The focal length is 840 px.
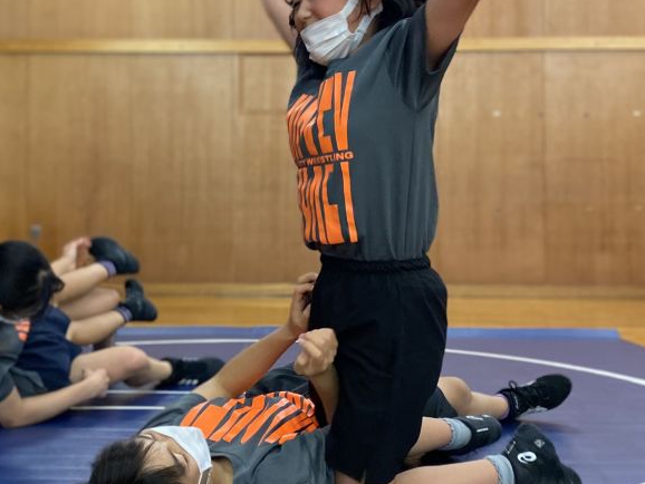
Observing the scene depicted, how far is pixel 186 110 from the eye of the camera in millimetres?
8887

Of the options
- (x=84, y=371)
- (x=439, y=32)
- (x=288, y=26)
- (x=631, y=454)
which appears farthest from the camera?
(x=84, y=371)

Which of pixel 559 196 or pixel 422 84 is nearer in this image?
pixel 422 84

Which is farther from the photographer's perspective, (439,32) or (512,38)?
(512,38)

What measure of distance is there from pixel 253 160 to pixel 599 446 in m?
6.66

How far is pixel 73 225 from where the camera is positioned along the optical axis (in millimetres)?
8786

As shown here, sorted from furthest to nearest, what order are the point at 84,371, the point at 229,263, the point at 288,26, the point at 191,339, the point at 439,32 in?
the point at 229,263, the point at 191,339, the point at 84,371, the point at 288,26, the point at 439,32

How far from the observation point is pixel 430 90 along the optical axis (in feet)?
5.36

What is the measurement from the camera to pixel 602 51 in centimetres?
897

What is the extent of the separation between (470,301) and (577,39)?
3.04m

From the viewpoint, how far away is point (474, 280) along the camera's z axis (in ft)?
29.4

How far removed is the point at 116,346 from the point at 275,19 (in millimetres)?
1738

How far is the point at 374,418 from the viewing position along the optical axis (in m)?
1.69

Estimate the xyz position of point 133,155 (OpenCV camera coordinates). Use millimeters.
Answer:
(-2025, -926, 8842)

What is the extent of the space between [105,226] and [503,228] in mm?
4209

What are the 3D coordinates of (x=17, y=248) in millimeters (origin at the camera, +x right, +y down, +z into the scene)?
(-958, 19, 2580)

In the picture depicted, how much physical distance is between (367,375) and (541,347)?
3302 millimetres

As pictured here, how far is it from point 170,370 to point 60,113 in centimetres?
610

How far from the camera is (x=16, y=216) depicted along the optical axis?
8.78 meters

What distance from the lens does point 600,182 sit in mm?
8992

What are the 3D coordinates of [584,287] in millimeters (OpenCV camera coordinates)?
(2696, 460, 8957)

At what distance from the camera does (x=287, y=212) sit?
29.2 ft
